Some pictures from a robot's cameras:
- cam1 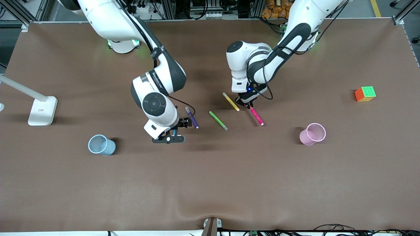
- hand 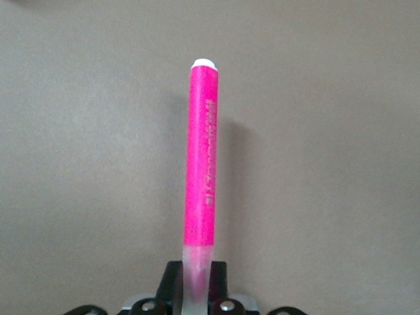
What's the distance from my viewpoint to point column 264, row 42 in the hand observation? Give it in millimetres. 237 mm
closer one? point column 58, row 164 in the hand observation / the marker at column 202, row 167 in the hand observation The marker at column 202, row 167 in the hand observation
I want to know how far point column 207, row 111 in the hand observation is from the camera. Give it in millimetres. 166 mm
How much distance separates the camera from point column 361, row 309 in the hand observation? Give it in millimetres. 180 mm
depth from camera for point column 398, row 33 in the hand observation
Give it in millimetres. 227 mm
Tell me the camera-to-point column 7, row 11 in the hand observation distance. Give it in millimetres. 272 mm
